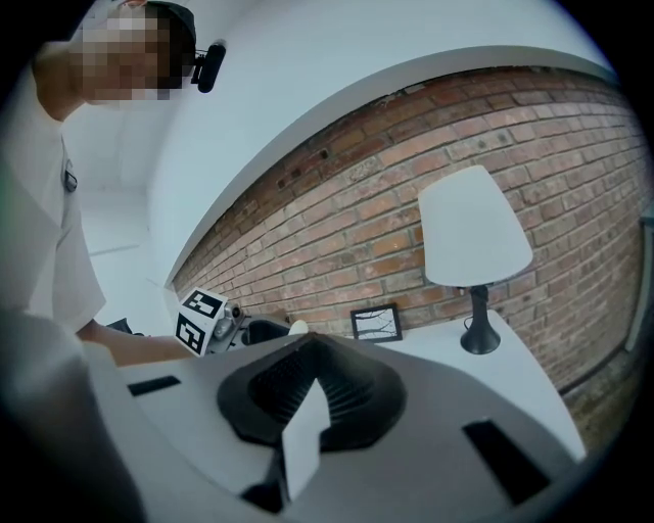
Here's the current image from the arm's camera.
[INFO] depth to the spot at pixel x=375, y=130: 14.2 in
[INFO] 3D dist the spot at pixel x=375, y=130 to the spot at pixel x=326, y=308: 24.0 in
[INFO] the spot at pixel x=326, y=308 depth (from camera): 21.7 in
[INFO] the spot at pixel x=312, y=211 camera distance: 19.9 in
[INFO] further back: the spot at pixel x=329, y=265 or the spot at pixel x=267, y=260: the spot at pixel x=267, y=260
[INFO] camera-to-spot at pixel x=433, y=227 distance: 9.2 in
